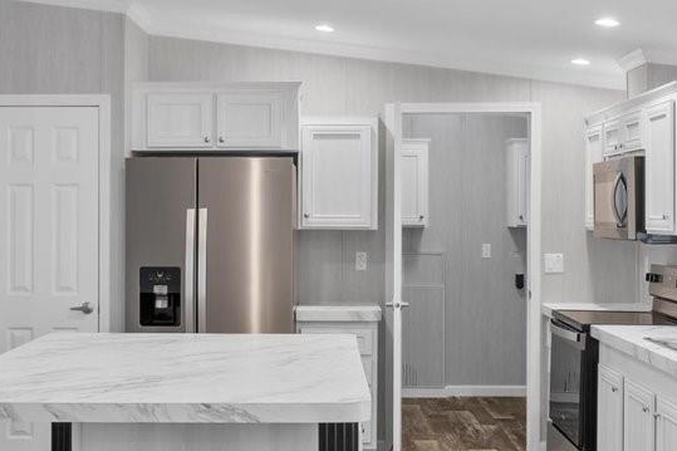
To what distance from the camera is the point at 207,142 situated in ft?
17.0

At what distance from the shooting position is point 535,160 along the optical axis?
5603mm

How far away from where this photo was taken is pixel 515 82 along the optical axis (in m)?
5.82

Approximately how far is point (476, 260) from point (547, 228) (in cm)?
171

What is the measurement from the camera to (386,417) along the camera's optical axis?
218 inches

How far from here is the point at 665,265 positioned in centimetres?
495

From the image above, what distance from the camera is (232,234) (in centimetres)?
498

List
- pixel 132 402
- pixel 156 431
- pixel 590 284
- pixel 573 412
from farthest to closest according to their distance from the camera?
pixel 590 284, pixel 573 412, pixel 156 431, pixel 132 402

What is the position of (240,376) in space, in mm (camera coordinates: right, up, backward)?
(-309, -474, -2912)

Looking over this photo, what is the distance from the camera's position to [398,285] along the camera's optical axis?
5.40 meters

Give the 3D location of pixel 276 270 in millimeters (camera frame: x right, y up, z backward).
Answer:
(-336, -245, -5029)

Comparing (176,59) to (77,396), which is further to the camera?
(176,59)

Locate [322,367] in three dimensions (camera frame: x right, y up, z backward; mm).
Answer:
(-54, -471, -3072)

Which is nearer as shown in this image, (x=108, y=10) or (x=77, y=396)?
(x=77, y=396)

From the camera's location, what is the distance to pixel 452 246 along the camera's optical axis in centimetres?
734

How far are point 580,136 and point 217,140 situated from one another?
2.29 m

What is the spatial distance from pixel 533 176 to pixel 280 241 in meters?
1.64

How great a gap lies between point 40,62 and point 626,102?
3.17 m

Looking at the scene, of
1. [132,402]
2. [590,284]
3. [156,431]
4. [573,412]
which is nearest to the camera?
[132,402]

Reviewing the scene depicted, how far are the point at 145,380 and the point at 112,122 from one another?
2.56 metres

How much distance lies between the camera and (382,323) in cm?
552

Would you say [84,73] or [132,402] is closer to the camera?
[132,402]

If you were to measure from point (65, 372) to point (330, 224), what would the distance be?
2664 millimetres
